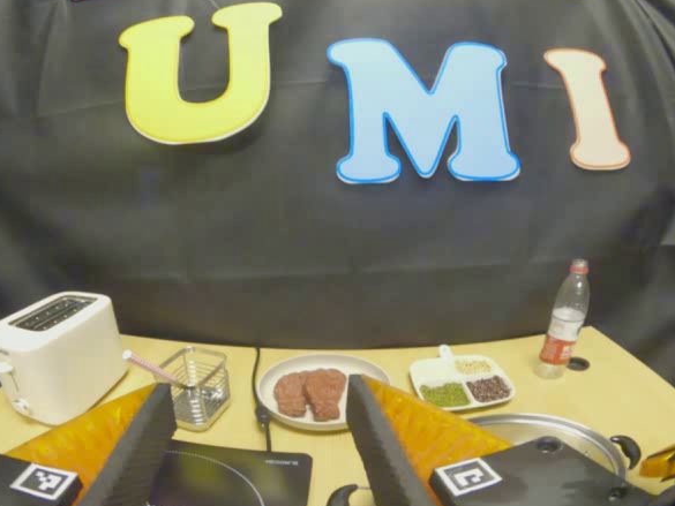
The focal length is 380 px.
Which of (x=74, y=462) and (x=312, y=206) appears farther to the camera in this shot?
(x=312, y=206)

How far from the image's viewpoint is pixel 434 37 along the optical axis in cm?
60.4

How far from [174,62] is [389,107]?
429 millimetres

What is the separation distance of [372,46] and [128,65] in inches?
19.41

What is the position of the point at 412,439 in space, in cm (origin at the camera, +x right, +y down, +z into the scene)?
(2.8, 6.9, 10.5)

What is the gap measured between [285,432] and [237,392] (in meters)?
0.139

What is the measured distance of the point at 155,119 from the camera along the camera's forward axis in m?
0.595

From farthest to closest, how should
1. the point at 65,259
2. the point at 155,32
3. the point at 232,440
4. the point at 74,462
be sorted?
the point at 65,259, the point at 155,32, the point at 232,440, the point at 74,462

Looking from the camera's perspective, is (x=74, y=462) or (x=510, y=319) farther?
(x=510, y=319)

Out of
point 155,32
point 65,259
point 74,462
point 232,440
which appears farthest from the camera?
point 65,259

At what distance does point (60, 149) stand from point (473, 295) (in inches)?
36.31

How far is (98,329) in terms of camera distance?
489mm

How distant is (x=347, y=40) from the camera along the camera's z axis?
0.597 m

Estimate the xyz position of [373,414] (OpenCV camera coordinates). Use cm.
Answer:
(1.6, 6.6, 12.2)

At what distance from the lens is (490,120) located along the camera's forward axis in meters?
0.638

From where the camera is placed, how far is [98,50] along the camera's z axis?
21.83 inches

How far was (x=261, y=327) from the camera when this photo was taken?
723mm

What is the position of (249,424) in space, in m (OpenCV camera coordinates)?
(-0.115, 0.294, 0.486)

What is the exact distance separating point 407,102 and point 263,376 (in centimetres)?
60.5

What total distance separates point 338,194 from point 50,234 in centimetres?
63.3

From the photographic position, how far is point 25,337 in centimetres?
35.0

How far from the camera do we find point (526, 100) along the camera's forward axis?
62.8 cm
